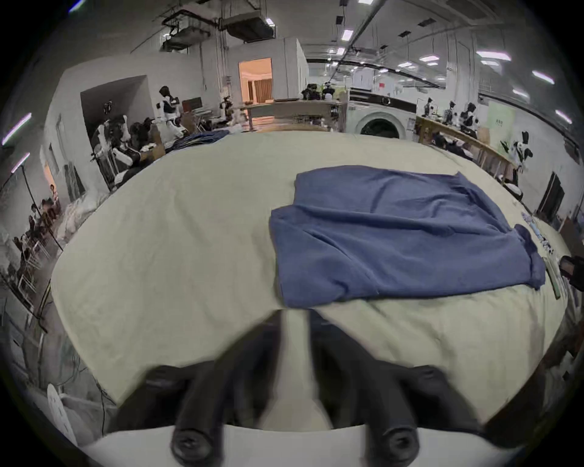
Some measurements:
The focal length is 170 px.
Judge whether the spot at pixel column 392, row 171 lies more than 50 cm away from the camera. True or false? False
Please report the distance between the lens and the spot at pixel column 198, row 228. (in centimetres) About 25.7 cm
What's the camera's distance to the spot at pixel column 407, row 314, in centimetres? About 14.5 cm
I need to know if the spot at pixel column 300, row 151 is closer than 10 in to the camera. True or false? False
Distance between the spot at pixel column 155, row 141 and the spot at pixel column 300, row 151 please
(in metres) About 4.727 m
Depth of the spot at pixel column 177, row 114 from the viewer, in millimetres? About 2414 mm
